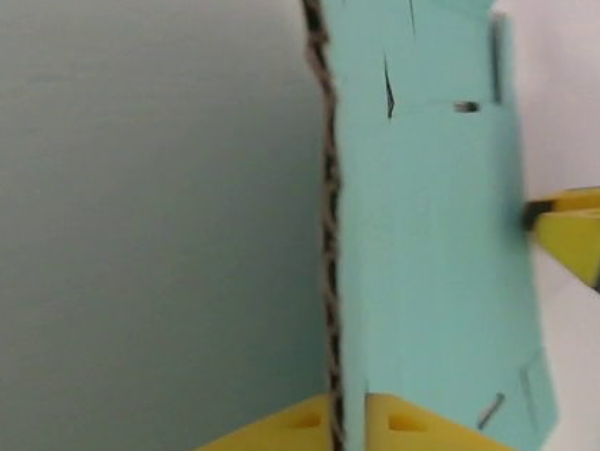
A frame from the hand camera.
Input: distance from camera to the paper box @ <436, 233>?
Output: 23.1 cm
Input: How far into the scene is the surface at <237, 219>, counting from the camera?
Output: 14.9 cm
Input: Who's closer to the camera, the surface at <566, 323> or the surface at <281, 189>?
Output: the surface at <281, 189>
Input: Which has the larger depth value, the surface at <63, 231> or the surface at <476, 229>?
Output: the surface at <476, 229>
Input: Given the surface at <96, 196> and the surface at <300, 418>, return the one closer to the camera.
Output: the surface at <300, 418>
